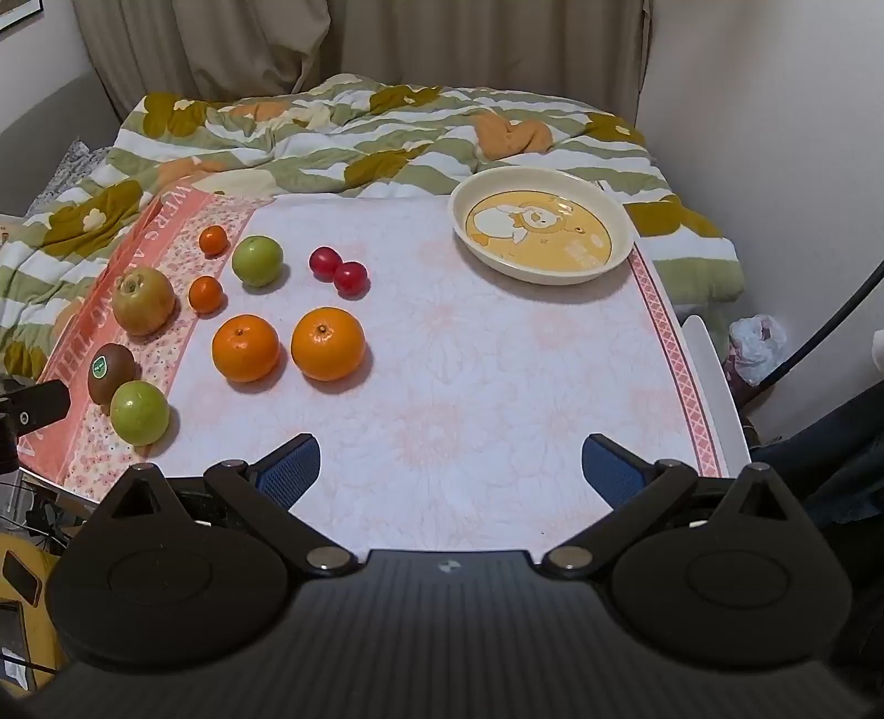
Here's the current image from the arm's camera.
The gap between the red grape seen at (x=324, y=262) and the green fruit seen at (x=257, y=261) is 3.0 cm.
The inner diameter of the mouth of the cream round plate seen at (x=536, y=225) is 19.1 cm.
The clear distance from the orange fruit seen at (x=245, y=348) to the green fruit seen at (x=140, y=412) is 5.3 cm.
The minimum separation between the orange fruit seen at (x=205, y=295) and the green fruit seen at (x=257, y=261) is 1.9 cm.
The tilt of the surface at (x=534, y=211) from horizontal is 2°.
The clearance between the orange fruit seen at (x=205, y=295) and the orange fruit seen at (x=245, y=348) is 7.4 cm.
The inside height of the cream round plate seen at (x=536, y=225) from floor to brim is 2.9 cm.
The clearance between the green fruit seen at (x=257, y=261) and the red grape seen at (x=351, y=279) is 6.1 cm.
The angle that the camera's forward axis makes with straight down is 35°.
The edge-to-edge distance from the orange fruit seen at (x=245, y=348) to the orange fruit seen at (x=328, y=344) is 1.6 cm.
